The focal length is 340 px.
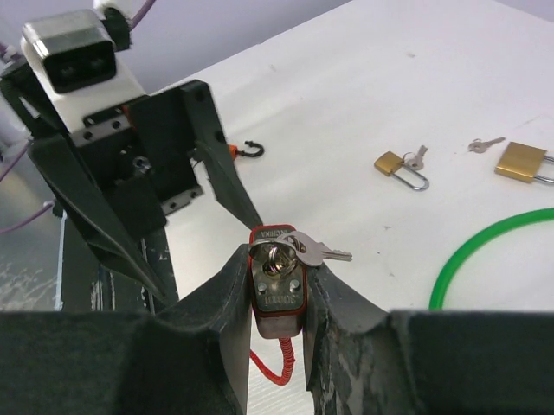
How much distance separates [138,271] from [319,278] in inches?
5.98

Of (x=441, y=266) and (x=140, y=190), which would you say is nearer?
(x=140, y=190)

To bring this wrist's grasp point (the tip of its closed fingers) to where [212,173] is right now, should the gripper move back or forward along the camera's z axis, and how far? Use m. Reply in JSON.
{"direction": "forward", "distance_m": 0.113}

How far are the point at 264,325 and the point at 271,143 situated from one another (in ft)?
1.480

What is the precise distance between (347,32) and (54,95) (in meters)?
0.621

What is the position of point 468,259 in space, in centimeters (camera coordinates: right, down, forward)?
(19.8, 5.1, 35.2)

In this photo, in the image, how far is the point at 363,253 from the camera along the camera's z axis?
389 mm

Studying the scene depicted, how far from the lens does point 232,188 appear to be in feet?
0.815

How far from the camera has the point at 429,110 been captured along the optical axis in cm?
49.5

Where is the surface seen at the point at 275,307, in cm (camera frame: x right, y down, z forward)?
(-0.1, 3.2, 11.3)

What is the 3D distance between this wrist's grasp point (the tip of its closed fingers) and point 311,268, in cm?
3.7

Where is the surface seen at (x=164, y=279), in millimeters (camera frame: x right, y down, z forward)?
(-154, 91, 452)

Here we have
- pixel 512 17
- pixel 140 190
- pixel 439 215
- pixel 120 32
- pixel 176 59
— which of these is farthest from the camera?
pixel 176 59

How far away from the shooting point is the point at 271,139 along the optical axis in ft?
1.801

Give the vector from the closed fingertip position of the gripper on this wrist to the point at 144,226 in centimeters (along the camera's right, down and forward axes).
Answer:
(-10.5, -0.7, 11.5)

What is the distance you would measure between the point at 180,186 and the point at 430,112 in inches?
15.33

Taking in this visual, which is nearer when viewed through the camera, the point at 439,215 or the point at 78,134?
the point at 78,134

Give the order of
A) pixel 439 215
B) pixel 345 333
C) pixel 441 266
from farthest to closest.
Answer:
1. pixel 439 215
2. pixel 441 266
3. pixel 345 333

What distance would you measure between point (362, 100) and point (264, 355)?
41.2 centimetres

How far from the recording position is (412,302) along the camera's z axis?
34.3 cm

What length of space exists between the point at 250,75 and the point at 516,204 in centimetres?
52.1

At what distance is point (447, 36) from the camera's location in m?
0.590

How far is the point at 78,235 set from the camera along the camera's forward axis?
0.532m

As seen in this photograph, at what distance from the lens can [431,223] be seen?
1.273 feet

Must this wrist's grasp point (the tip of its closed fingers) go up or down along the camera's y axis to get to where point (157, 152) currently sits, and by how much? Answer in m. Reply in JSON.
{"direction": "up", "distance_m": 0.062}

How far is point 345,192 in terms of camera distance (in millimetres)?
447

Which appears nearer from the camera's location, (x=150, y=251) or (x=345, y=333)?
(x=345, y=333)
